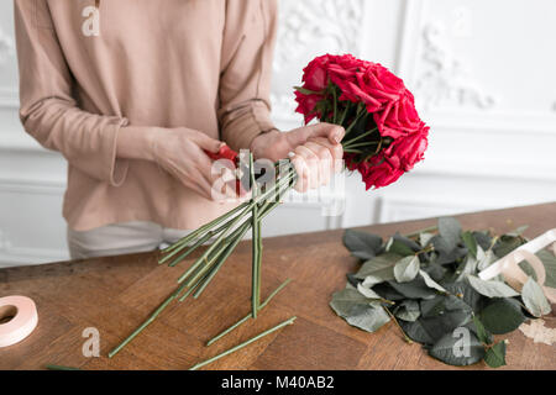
Which one is deeper in the image, the surface at (26, 67) or the green rose stem at (253, 242)?
=> the surface at (26, 67)
The surface at (240, 138) is it farther from camera than the stem bundle?
=> yes
What distance separates the floral arrangement at (363, 148) from the camera in millimetres?
=> 734 millimeters
